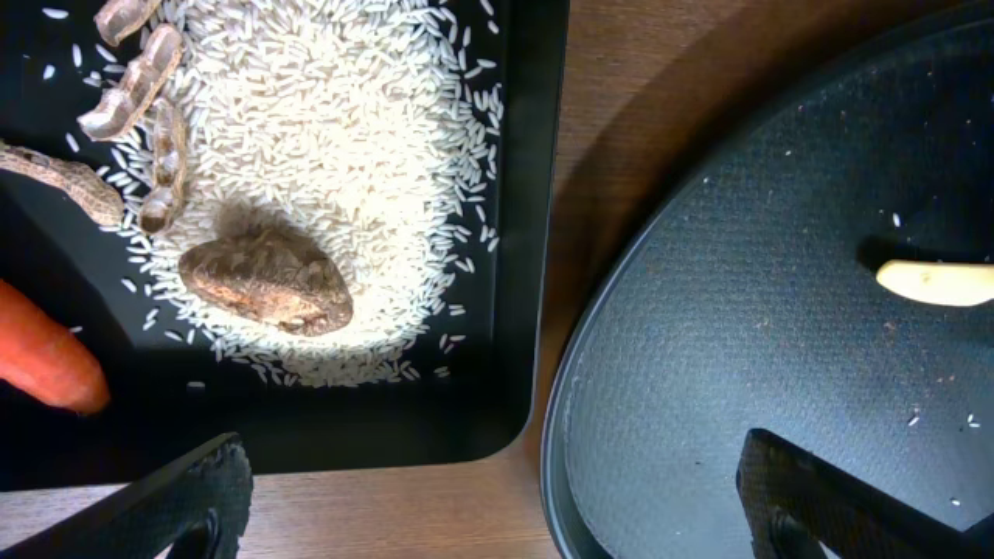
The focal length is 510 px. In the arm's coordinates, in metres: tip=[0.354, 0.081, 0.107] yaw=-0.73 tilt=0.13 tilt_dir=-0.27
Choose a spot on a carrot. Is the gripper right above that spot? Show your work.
Carrot: pixel (50, 365)
Spot straight below the gripper: (463, 253)
Gap right in the picture ≈ -0.148 m
Gap up in the picture ≈ -0.029 m
Picture right, in the arm's axes = (cos(yaw), sin(yaw)) = (cos(-0.73), sin(-0.73)) = (0.745, -0.667)
Picture up, in the arm's axes = (-sin(yaw), cos(yaw)) = (0.667, 0.745)
Move = gap right * picture right + gap up * picture up = -0.148 * (0.745, -0.667) + (-0.029) * (0.667, 0.745) = (-0.130, 0.077) m
New position = tip + move = (0.354, 0.081) + (-0.130, 0.077) = (0.224, 0.158) m
Length of the move = sqrt((-0.130)^2 + 0.077^2) = 0.151 m
Lined up (within 0.02 m)? 0.151 >= 0.02, so no
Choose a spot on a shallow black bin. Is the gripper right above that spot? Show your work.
Shallow black bin: pixel (437, 420)
Spot straight below the gripper: (463, 253)
Gap right in the picture ≈ -0.014 m
Gap up in the picture ≈ -0.069 m
Picture right, in the arm's axes = (cos(yaw), sin(yaw)) = (cos(-0.73), sin(-0.73)) = (0.745, -0.667)
Picture up, in the arm's axes = (-sin(yaw), cos(yaw)) = (0.667, 0.745)
Move = gap right * picture right + gap up * picture up = -0.014 * (0.745, -0.667) + (-0.069) * (0.667, 0.745) = (-0.056, -0.042) m
New position = tip + move = (0.354, 0.081) + (-0.056, -0.042) = (0.298, 0.039) m
Length of the move = sqrt((-0.056)^2 + (-0.042)^2) = 0.070 m
Lined up (within 0.02 m)? 0.070 >= 0.02, so no
